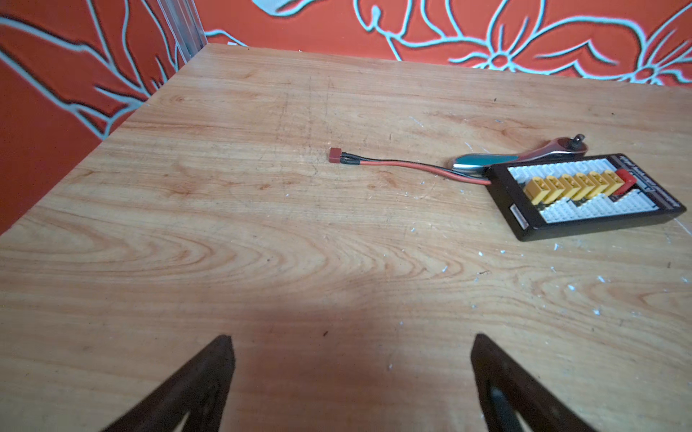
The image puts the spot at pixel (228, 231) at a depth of 19.5cm.
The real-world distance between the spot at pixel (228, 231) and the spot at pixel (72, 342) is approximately 10.4cm.
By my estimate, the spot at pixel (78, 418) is 12.6cm from the camera.
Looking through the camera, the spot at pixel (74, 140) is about 25.2cm away.
